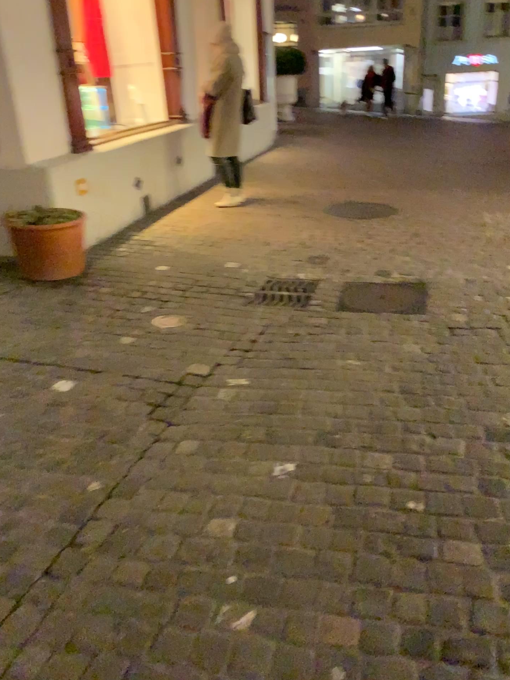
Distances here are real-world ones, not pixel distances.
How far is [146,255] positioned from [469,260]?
94.9 inches

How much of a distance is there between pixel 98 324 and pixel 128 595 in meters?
1.92

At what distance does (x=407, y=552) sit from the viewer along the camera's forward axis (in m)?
1.60

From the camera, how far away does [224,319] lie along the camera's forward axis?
128 inches

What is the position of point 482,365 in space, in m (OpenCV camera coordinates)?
(1.06, 0.12, 2.65)

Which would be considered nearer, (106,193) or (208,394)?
(208,394)

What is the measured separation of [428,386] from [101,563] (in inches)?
59.3

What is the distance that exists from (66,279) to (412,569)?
3.08m

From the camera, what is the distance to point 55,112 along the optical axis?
4256 millimetres

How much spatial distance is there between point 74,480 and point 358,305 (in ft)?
6.56

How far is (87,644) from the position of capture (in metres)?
1.40

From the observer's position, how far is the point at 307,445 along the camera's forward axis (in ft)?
6.96

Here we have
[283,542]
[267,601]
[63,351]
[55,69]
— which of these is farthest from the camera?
[55,69]

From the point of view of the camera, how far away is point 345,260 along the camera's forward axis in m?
4.19

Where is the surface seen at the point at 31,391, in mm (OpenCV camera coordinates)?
(-997, 231, 2520)

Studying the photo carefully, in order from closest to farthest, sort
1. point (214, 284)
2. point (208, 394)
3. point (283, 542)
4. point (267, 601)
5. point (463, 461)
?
point (267, 601) → point (283, 542) → point (463, 461) → point (208, 394) → point (214, 284)

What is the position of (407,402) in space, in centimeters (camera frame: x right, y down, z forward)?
(63, 26, 233)

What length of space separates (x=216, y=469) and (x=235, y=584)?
1.73 feet

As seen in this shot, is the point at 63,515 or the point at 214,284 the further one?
the point at 214,284

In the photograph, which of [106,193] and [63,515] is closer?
[63,515]

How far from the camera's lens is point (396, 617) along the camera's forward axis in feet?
4.63

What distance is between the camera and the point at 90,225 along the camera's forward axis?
4.36m

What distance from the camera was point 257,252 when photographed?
4.36 meters
